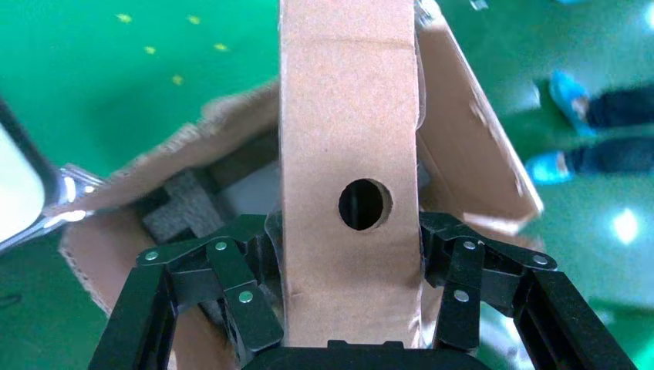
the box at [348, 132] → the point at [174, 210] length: 0.38m.
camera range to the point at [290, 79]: 0.12m.
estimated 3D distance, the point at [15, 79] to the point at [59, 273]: 0.29m.
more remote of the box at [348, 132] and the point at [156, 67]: The point at [156, 67].
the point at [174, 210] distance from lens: 0.44m.
